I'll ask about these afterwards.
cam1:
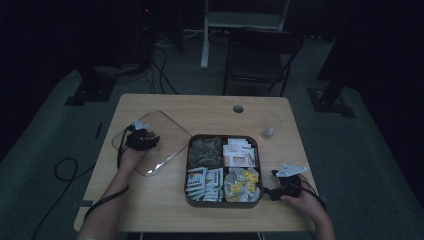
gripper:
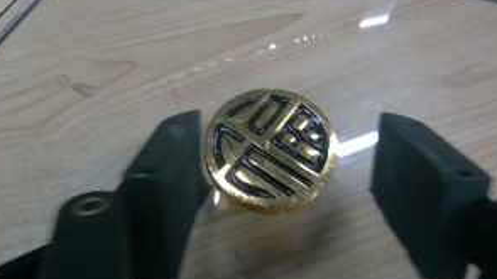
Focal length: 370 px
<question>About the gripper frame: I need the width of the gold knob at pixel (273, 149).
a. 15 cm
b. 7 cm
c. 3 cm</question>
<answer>c</answer>
